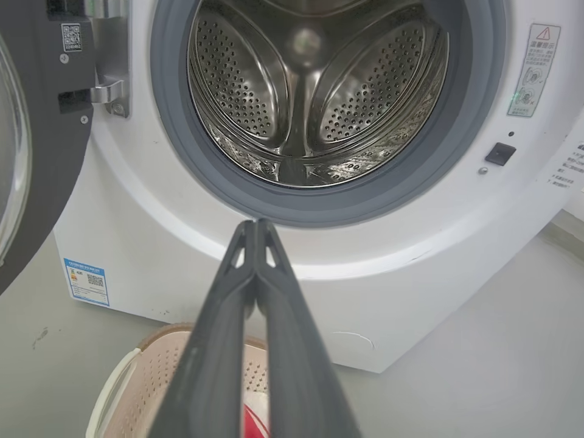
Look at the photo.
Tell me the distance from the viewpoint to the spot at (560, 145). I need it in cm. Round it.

roughly 31 cm

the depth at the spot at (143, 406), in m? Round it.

roughly 0.43 m

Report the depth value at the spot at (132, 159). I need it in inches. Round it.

roughly 14 in

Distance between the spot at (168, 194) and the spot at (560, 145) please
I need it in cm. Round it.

roughly 43 cm

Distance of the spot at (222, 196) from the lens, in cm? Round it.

roughly 38 cm

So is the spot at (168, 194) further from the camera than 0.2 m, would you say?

yes

